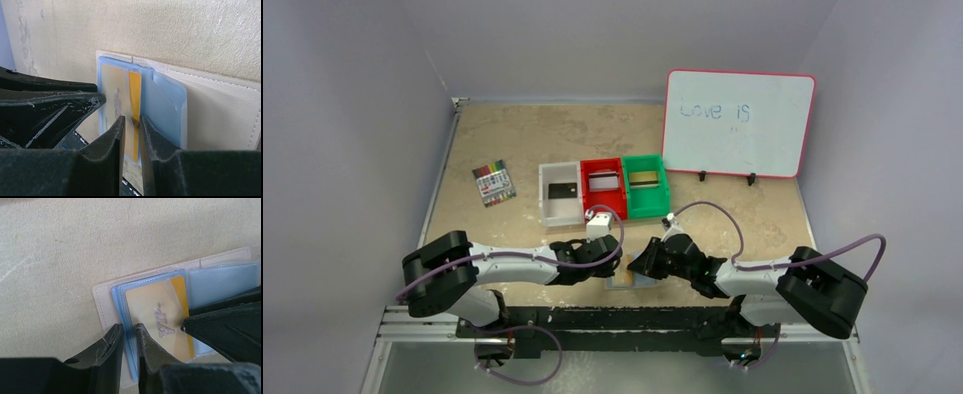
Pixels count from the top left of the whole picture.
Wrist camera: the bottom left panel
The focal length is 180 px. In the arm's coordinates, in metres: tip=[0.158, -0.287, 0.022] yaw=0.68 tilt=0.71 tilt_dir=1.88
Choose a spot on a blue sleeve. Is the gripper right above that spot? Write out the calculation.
Blue sleeve: pixel (118, 296)
Spot straight below the gripper: (127, 324)
Error right in the image ≈ -0.007 m
Error up in the image ≈ 0.025 m
Image right, in the arm's axes = (cos(yaw), sin(yaw)) = (cos(0.68), sin(0.68)) = (0.778, 0.629)
Image up, in the arm's axes = (-sin(yaw), cos(yaw)) = (-0.629, 0.778)
Move = error right * image right + error up * image up = -0.007 * (0.778, 0.629) + 0.025 * (-0.629, 0.778) = (-0.021, 0.015) m
Target = tip + move = (0.158, -0.287) + (-0.021, 0.015) = (0.137, -0.272) m
Distance to move = sqrt((-0.021)^2 + 0.015^2) = 0.026 m
Lined up (within 0.02 m)? 0.026 >= 0.02, so no
